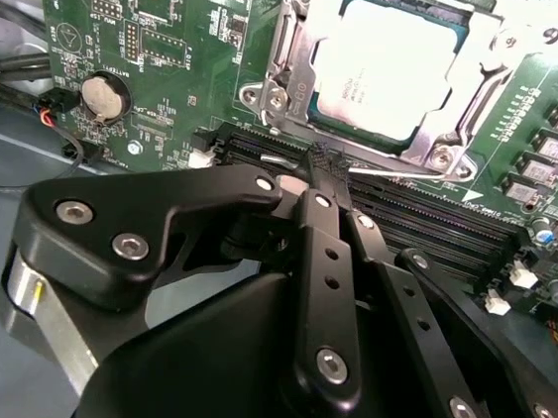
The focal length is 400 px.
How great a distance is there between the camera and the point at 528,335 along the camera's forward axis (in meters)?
0.186

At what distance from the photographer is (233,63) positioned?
15.9cm

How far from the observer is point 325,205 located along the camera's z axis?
0.118 meters

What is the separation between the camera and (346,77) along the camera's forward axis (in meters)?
0.142

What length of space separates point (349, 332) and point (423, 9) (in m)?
0.108

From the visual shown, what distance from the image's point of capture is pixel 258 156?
175 millimetres

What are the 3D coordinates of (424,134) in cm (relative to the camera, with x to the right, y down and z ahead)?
(5.5, -2.8, 14.7)

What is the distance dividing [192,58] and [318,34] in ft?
0.183

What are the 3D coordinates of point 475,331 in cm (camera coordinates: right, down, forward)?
(4.8, 3.0, 9.5)

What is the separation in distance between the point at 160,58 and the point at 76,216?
4.52 inches

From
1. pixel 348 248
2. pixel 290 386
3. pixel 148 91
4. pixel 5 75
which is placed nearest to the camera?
pixel 290 386

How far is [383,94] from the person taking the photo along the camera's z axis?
142 mm

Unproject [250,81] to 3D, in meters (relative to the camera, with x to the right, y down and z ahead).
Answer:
(-0.012, -0.053, 0.162)

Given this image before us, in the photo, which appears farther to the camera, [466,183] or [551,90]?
[466,183]

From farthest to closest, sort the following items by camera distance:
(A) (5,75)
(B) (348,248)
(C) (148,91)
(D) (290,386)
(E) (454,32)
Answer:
(A) (5,75) > (C) (148,91) > (E) (454,32) > (B) (348,248) > (D) (290,386)

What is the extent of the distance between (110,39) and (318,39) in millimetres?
92

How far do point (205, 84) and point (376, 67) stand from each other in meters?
0.072

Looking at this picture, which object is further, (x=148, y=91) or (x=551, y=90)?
(x=148, y=91)

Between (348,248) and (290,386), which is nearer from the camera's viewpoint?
(290,386)

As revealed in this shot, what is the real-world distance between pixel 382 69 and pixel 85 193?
10.6 cm

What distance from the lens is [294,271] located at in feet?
0.293

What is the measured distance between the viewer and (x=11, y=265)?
76 mm

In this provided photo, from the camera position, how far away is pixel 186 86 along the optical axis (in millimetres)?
170
